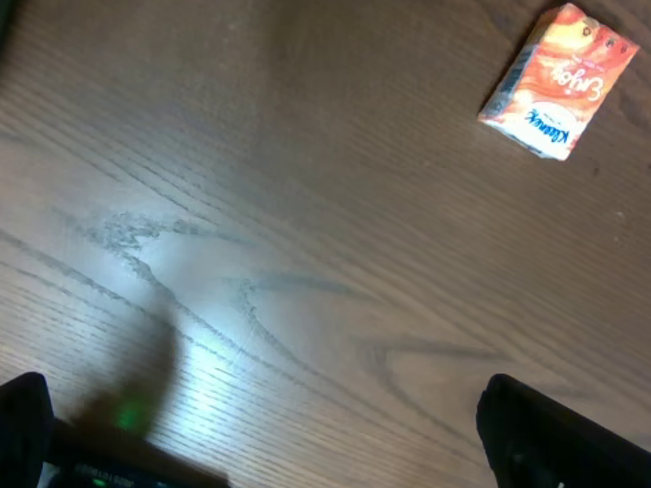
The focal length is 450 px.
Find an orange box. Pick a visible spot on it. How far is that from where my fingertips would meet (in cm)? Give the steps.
Where the fingertips would meet: at (258, 398), depth ≈ 9.5 cm
Orange box: at (568, 66), depth ≈ 25.3 cm
Forward = object depth − fingertip depth = 25.3 − 9.5 = 15.8 cm
Right of the fingertips ≈ 17.5 cm
Down from the fingertips ≈ -13.3 cm
Straight-line distance = √(forward² + right² + down²) = √(15.8² + 17.5² + (-13.3)²) = 27.1 cm
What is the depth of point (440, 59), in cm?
27.9
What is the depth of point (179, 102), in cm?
28.2
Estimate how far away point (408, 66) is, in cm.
28.0
